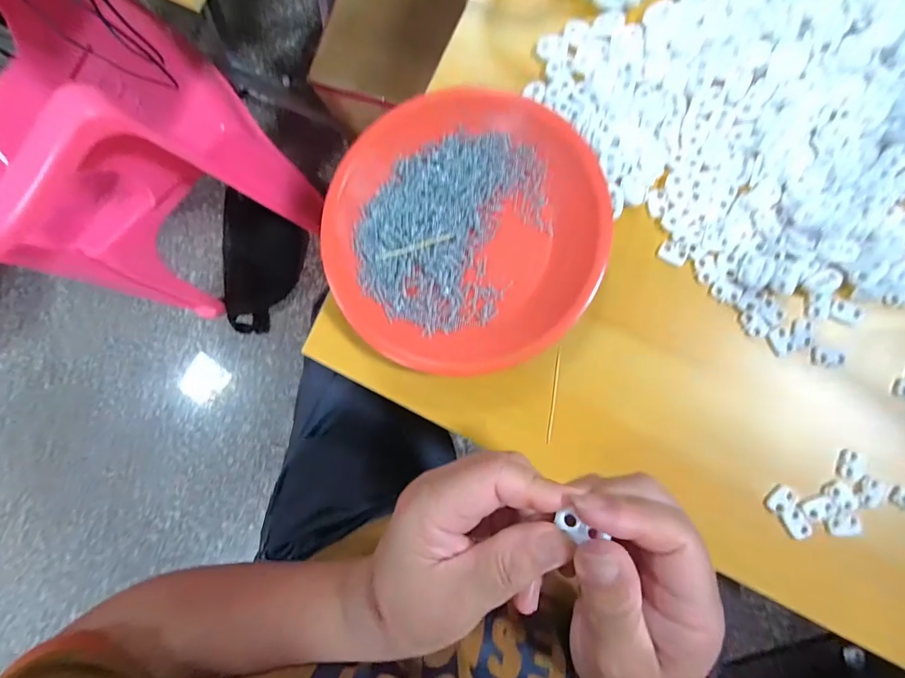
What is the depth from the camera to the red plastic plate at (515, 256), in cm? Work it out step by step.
Edges: (320, 231), (612, 231)
True size parallel to the image plane: about 20.6 cm
Apparent size = 612 - 320 = 292 px
Focal length: about 420 px
Depth = focal length * true size / apparent size = 420 * 20.6 / 292 = 29.6 cm
